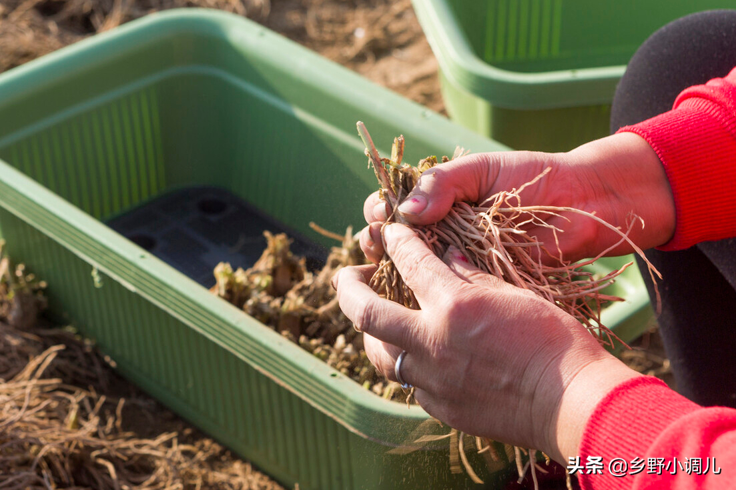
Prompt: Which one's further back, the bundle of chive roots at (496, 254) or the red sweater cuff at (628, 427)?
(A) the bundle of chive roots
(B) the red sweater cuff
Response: (A)

